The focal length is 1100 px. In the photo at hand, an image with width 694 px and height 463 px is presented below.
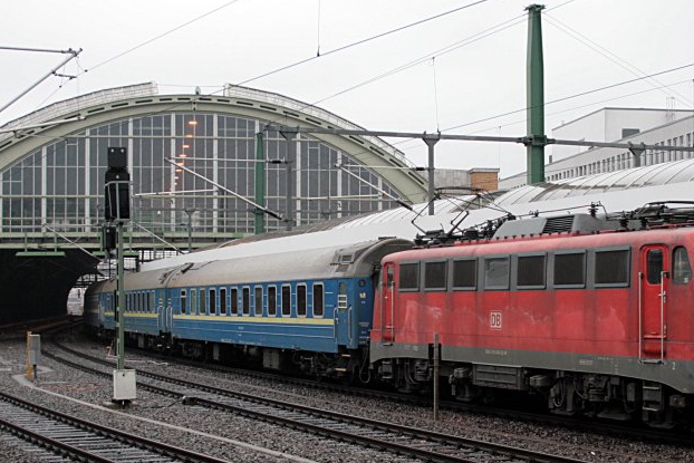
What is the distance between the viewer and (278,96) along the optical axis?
2941 inches

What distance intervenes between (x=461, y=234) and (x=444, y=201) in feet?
55.6

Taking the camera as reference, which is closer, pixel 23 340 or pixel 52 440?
pixel 52 440

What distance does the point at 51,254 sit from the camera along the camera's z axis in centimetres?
6236

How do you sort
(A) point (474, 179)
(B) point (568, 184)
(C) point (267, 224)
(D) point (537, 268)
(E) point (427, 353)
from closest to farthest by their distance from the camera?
1. (D) point (537, 268)
2. (E) point (427, 353)
3. (B) point (568, 184)
4. (A) point (474, 179)
5. (C) point (267, 224)

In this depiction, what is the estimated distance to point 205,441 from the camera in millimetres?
19007

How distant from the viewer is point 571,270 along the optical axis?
60.8 feet

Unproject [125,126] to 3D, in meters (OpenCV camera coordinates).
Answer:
(-14.50, -6.86, 72.98)

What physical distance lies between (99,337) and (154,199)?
14.3 m

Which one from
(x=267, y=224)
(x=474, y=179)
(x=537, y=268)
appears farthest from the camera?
(x=267, y=224)

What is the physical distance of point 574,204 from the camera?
2729 centimetres

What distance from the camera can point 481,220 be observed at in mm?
29118

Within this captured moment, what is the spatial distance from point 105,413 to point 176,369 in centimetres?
1353

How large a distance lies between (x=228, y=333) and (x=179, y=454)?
19.3 metres

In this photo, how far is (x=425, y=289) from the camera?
911 inches

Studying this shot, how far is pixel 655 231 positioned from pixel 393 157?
58098 mm

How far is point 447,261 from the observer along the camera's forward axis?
73.5ft

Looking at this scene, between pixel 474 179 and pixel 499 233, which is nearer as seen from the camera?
pixel 499 233

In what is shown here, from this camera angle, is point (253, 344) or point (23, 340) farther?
point (23, 340)

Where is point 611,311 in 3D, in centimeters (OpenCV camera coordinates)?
(427, 129, 1757)

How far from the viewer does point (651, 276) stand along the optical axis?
1681 cm

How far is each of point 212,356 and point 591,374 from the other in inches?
937

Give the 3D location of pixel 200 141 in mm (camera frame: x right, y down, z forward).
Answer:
(-9757, -6007, 73962)
